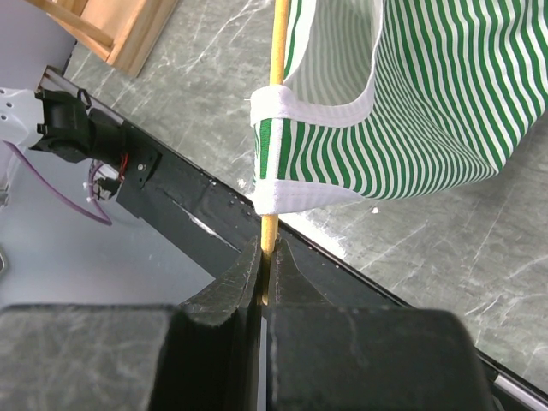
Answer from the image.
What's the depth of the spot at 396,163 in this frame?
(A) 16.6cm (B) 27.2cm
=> A
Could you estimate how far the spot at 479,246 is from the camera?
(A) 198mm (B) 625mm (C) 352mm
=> C
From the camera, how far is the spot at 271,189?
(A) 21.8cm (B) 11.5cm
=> B
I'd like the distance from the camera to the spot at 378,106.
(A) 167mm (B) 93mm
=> A
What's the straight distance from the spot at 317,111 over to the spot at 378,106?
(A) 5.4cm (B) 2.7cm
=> A
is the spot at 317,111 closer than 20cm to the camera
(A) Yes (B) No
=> A
